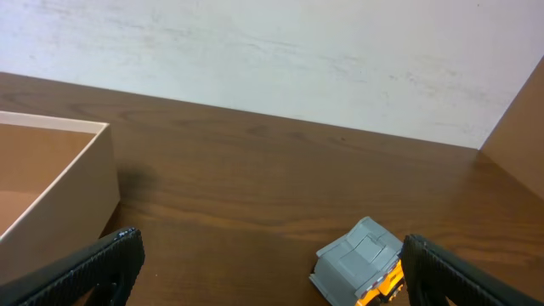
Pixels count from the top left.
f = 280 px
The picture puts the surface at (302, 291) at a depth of 27 centimeters.
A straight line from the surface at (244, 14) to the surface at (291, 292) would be 47 centimeters long.
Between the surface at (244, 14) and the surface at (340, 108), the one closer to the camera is the surface at (244, 14).
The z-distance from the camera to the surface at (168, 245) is 29 centimeters.
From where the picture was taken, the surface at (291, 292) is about 27 centimeters away.
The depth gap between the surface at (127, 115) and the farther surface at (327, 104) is 9 centimeters.
